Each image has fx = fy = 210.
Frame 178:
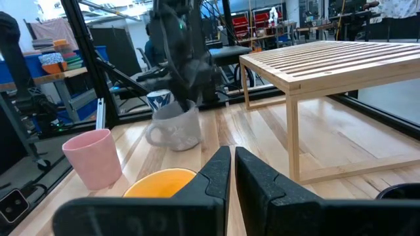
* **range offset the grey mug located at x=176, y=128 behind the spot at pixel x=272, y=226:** 16.4 in.
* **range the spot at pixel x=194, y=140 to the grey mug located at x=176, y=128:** 2.5 in.
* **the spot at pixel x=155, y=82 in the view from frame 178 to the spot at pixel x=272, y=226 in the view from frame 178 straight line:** 16.8 in.
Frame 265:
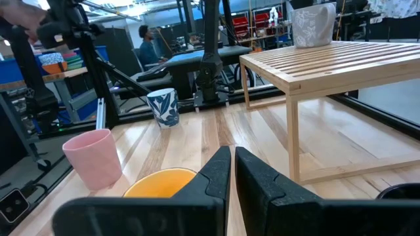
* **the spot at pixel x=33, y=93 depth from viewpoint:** 27.6 in.
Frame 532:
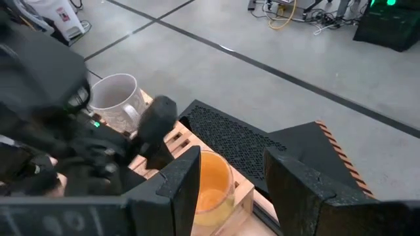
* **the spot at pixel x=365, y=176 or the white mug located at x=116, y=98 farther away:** The spot at pixel x=365, y=176.
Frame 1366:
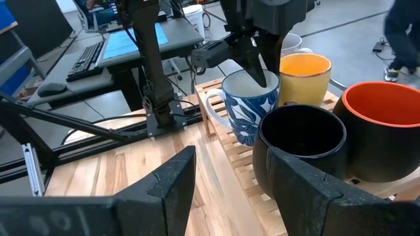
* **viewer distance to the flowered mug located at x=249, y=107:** 11.6 in.
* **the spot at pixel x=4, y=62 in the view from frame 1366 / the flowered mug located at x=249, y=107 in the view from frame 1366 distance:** 124.6 in.
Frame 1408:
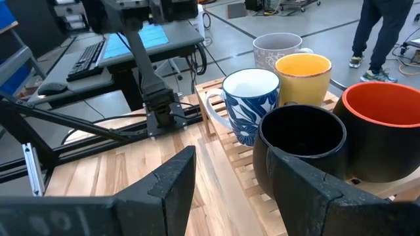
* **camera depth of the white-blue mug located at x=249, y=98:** 11.4 in.
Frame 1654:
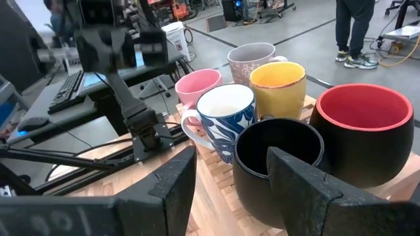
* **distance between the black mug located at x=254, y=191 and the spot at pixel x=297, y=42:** 135.7 in.
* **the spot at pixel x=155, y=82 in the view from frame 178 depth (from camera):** 17.7 in.
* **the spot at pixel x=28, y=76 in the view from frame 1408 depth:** 103.6 in.
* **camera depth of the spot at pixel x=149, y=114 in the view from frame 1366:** 29.2 in.
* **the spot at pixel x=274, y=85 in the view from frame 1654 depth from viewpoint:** 14.6 in.
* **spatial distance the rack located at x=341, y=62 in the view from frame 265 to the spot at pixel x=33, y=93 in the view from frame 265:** 34.5 in.
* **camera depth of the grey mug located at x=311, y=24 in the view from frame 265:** 20.0 in.
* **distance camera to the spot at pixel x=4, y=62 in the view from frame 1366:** 92.0 in.
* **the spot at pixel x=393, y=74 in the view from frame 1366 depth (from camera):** 82.4 in.
